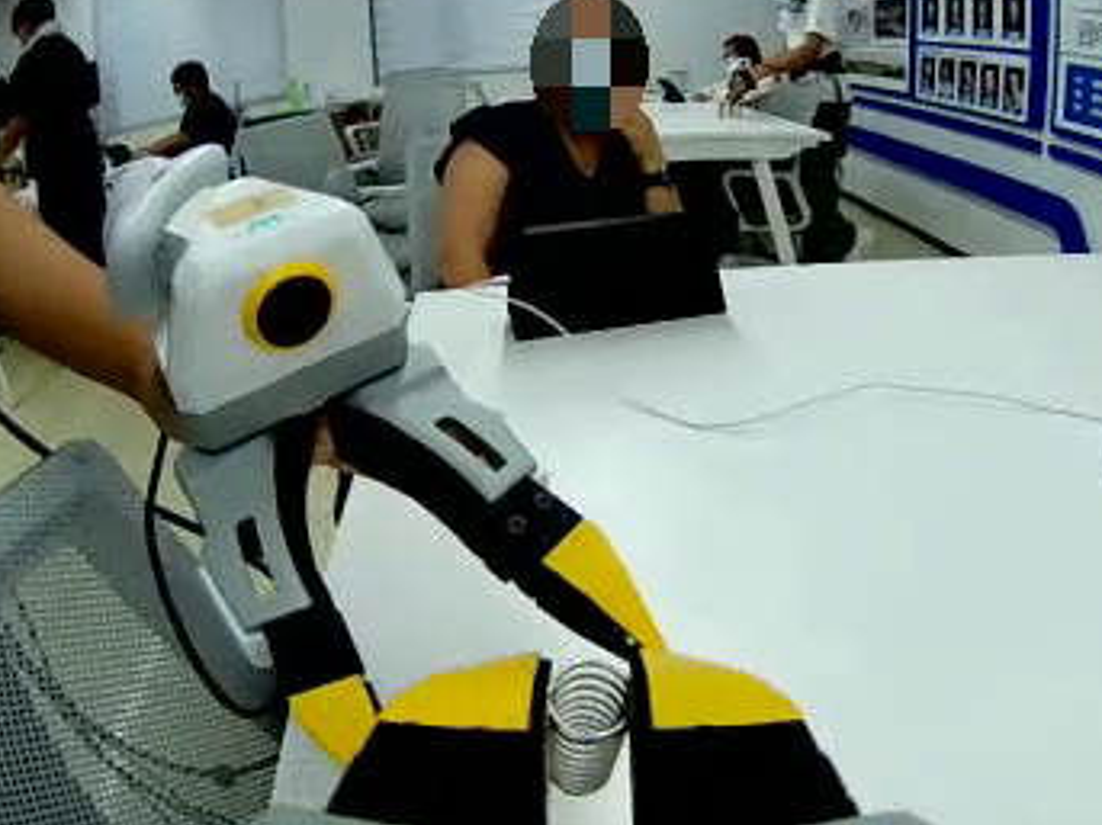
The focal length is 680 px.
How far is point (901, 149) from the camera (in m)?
3.646
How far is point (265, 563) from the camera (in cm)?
16.7
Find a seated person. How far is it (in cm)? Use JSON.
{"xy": [544, 178], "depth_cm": 109.7}
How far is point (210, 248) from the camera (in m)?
0.152
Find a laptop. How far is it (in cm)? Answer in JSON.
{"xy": [618, 277], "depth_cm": 66.5}
